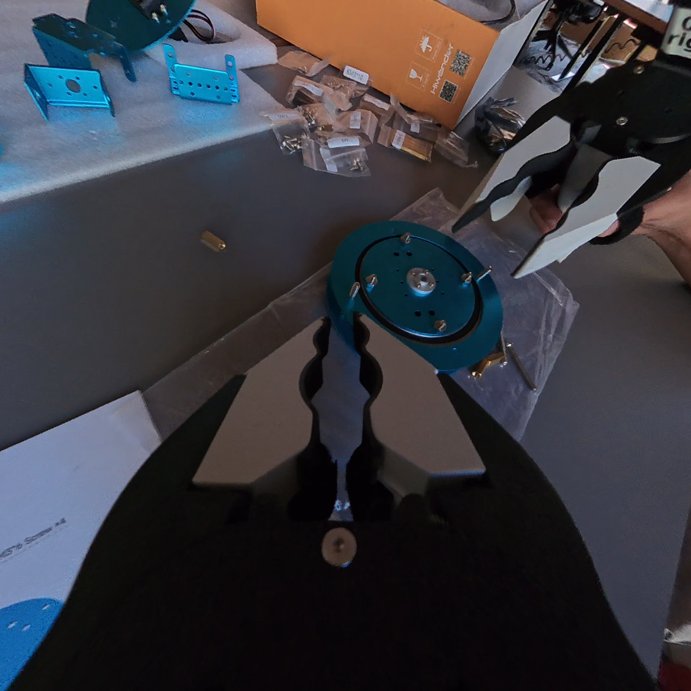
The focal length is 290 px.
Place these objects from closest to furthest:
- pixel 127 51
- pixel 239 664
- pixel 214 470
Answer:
pixel 239 664 → pixel 214 470 → pixel 127 51

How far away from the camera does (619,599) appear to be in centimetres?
15.6

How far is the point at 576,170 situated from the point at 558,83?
417.3cm

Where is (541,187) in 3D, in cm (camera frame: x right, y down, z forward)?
(16.2, -13.1, 23.9)

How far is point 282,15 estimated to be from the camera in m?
0.346

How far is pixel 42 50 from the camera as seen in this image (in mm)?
225

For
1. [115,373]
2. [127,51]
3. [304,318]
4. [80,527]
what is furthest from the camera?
[127,51]

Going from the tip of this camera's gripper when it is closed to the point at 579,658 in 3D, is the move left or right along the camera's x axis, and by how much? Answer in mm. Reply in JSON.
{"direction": "right", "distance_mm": 31}

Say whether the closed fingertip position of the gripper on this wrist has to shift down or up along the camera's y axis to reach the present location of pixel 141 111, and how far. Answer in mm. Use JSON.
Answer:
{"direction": "up", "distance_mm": 178}

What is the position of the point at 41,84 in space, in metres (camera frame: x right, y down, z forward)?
(-0.219, -0.189, 0.209)

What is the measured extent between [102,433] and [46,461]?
0.069ft

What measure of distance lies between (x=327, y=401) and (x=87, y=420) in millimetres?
116

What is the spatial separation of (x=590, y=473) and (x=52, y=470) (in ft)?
0.958

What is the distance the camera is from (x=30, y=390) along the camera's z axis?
0.453 ft

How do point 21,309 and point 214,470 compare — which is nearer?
point 214,470

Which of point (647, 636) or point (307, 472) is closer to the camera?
point (307, 472)

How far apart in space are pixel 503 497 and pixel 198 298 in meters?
0.182

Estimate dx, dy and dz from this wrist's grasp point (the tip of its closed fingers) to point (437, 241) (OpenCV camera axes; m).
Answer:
(0.069, -0.063, 0.064)

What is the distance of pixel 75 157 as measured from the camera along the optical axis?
0.662ft

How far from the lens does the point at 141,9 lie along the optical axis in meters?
0.254

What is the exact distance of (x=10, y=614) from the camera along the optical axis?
0.105 meters

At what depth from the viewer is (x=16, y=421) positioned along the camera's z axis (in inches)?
5.18

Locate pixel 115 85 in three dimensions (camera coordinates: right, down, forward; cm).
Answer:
(-19.5, -22.0, 24.6)

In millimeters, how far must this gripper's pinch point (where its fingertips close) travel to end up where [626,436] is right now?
220

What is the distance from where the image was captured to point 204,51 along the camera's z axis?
26.8 centimetres

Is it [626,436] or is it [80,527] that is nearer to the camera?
[80,527]

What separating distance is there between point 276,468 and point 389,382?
0.043 m
